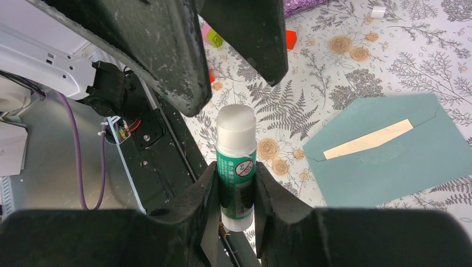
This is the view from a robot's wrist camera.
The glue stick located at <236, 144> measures 0.02 meters across.
